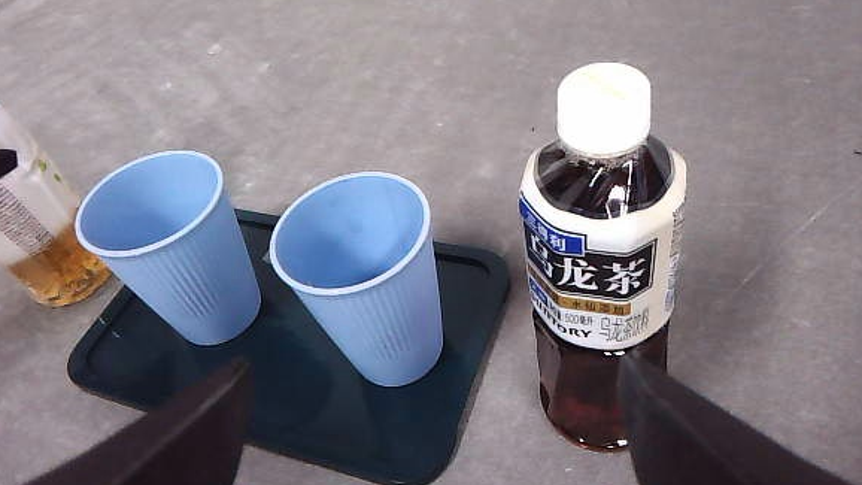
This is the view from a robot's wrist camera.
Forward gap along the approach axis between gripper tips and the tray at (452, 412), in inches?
7.9 inches

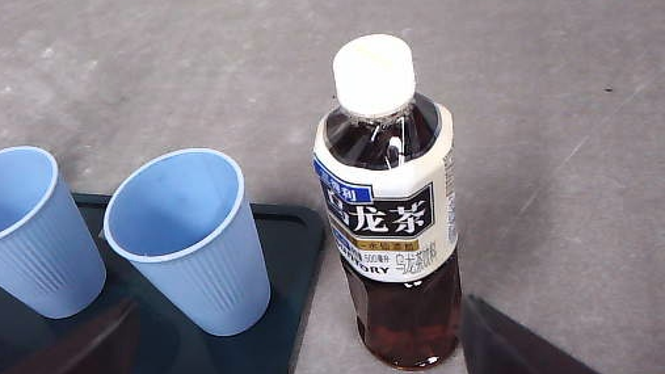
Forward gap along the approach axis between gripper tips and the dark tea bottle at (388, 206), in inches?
4.6 inches

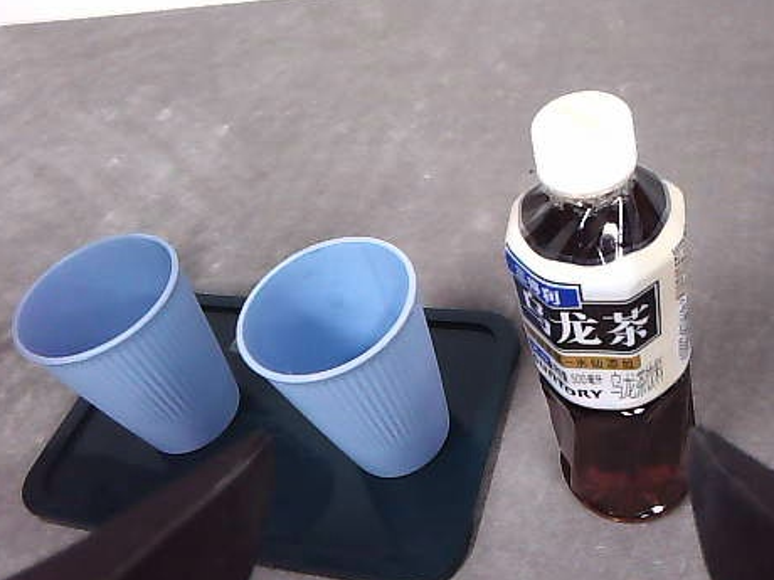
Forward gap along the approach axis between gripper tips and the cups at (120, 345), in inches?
8.2 inches

